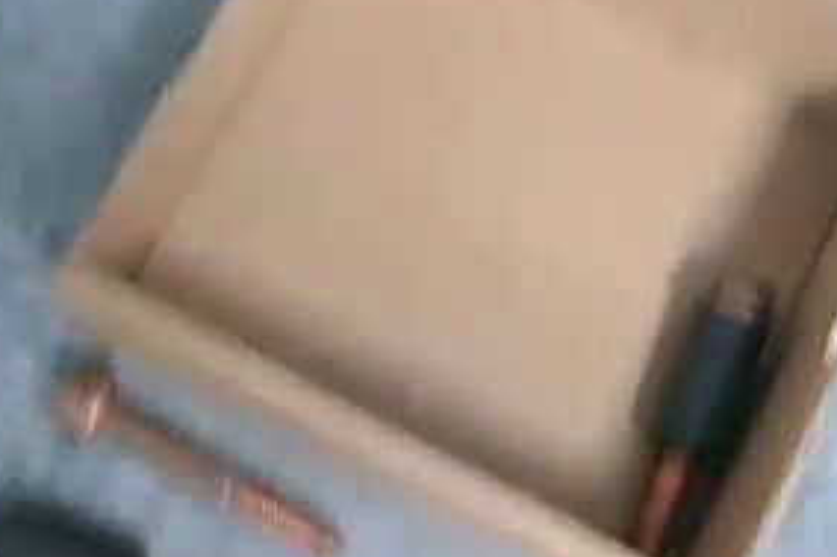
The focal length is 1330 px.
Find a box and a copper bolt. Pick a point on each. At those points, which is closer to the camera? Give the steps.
Box: pixel (514, 89), depth ≈ 33.7 cm
Copper bolt: pixel (86, 405), depth ≈ 30.1 cm
Comparison: 30.1 < 33.7
Answer: copper bolt
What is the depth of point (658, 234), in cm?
33.0
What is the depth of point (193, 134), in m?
0.308
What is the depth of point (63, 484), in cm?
30.8
